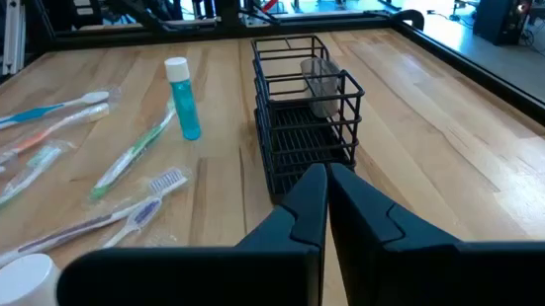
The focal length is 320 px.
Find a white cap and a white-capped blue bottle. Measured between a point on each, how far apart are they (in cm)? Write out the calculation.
White cap: at (22, 285), depth ~ 12.7 cm
White-capped blue bottle: at (178, 74), depth ~ 33.0 cm
Difference in the image plane ~ 11.7 cm
Depth difference = 33.0 - 12.7 = 20.3 cm
Distance = sqrt(difference in the image plane**2 + depth difference**2) = sqrt(11.7**2 + 20.3**2) = 23.4 cm
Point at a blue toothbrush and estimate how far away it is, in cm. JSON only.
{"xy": [92, 98], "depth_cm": 43.5}
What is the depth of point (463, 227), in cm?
25.8
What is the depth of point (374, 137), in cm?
36.3
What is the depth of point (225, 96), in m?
0.455
